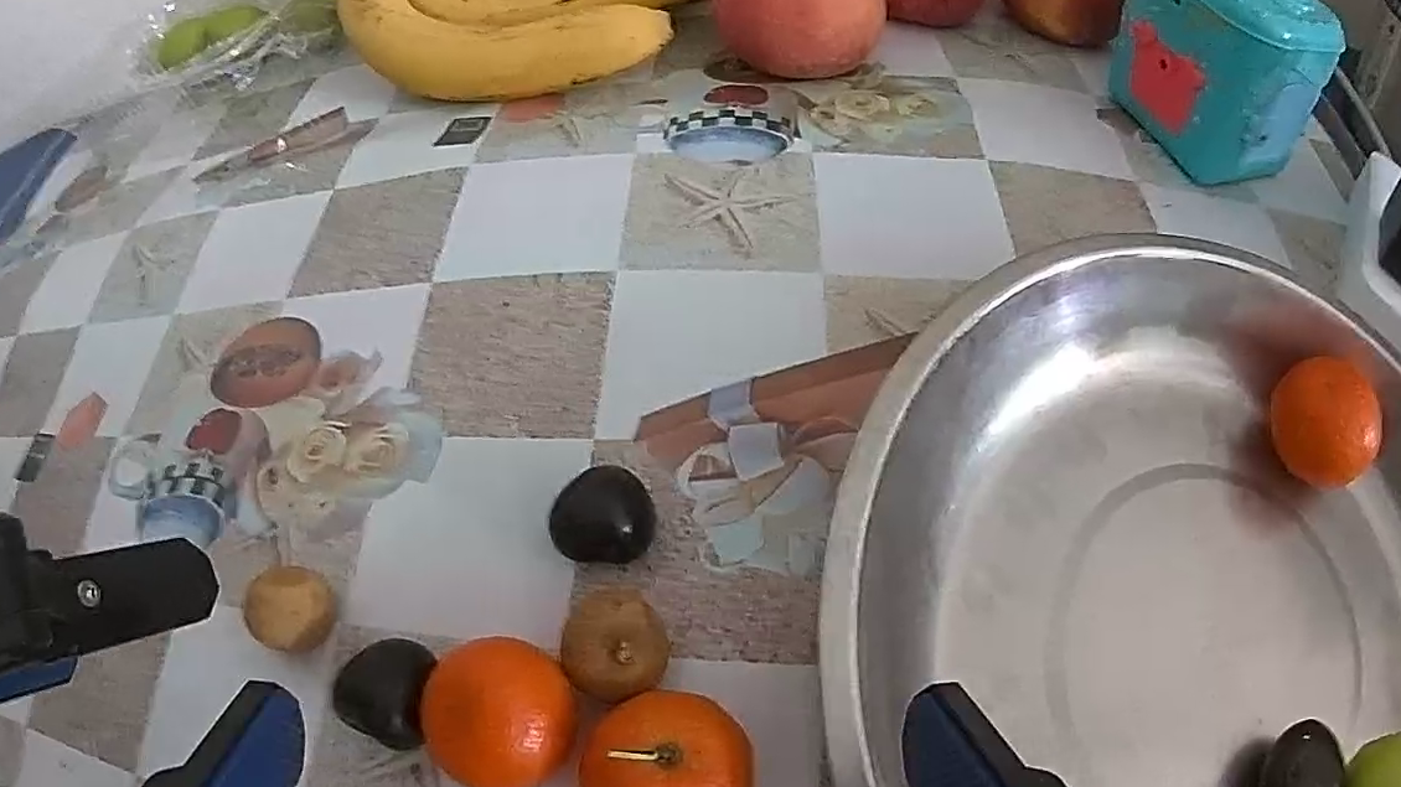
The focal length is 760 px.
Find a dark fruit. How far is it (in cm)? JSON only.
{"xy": [604, 512], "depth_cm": 18.6}
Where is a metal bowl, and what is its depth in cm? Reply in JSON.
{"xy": [1073, 523], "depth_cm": 17.4}
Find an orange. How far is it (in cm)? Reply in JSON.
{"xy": [501, 713], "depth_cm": 15.6}
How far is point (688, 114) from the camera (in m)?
0.277
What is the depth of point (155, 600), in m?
0.132
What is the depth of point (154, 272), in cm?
31.1
